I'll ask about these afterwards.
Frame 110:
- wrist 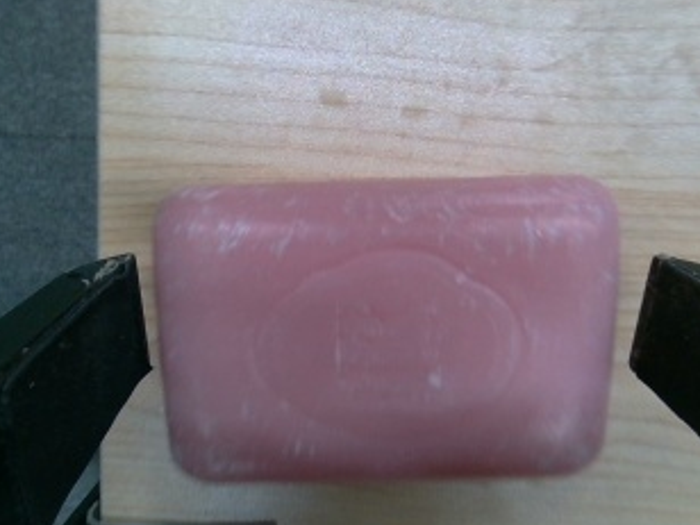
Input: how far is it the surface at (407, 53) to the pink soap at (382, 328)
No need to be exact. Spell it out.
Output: two inches
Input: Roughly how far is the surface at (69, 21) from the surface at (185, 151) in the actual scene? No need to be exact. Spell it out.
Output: thirty inches
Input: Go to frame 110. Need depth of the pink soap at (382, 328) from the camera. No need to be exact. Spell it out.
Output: three inches
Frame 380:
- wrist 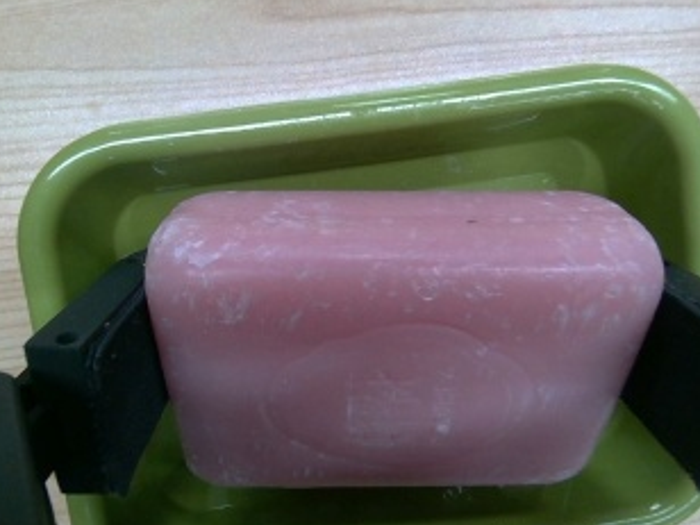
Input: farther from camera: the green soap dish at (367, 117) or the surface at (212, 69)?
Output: the surface at (212, 69)
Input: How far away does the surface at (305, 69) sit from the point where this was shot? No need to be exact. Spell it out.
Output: five inches
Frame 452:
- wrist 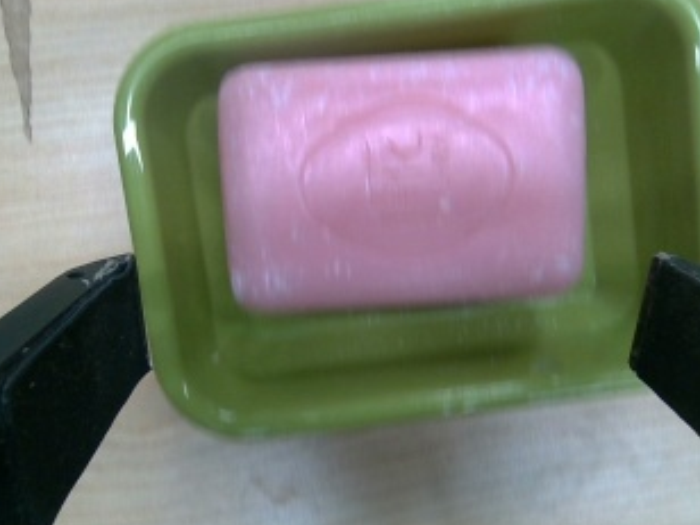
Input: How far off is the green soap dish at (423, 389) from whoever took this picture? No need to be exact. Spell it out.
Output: four inches
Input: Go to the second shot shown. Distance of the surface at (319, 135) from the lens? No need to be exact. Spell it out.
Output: three inches
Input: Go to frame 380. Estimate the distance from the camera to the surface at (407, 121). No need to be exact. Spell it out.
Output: three inches
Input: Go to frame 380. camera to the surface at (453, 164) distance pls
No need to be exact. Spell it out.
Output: four inches
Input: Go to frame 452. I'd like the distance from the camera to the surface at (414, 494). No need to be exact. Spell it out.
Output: six inches
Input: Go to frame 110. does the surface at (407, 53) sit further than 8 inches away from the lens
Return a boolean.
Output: false
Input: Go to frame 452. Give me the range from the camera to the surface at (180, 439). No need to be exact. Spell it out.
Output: six inches
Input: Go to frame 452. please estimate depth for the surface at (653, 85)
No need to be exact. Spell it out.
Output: five inches
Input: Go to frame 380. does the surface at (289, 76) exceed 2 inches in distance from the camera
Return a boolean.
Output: true
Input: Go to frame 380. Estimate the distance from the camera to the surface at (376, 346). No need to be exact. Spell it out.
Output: three inches
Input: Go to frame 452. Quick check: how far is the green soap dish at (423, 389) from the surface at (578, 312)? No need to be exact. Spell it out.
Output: two inches
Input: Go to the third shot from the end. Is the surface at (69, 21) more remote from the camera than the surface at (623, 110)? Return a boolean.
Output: true
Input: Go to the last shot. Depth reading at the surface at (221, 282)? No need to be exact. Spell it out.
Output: five inches
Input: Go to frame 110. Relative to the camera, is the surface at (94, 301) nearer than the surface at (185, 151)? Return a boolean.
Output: true
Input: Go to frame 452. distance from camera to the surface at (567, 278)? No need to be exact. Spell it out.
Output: four inches
